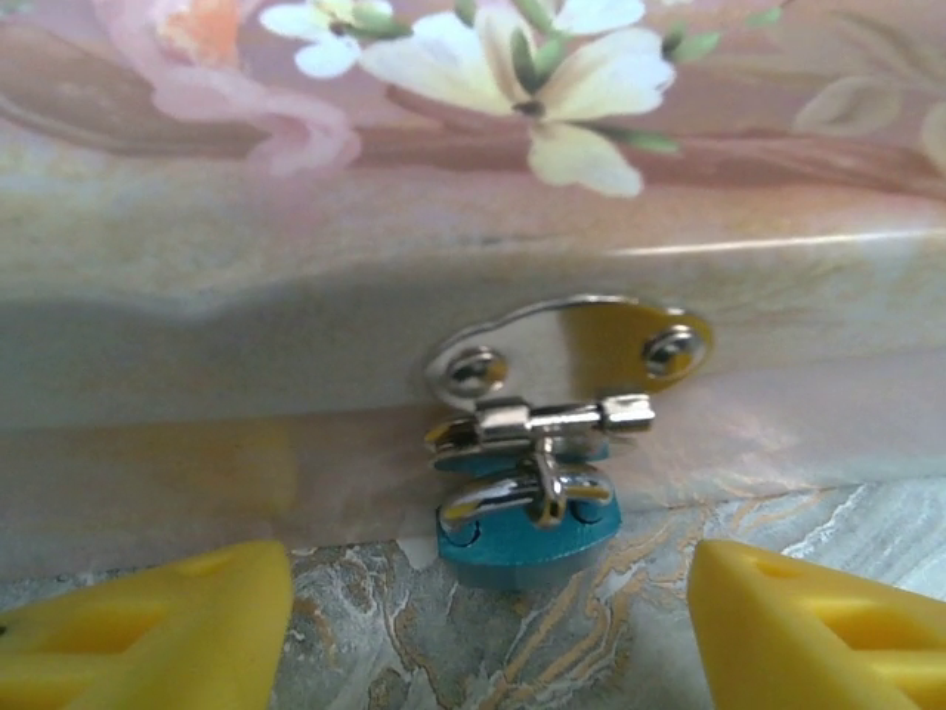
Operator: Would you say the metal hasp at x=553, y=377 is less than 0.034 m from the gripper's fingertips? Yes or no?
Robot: no
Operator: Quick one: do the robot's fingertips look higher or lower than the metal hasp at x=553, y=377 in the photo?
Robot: lower
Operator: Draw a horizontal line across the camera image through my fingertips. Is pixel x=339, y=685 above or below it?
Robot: below
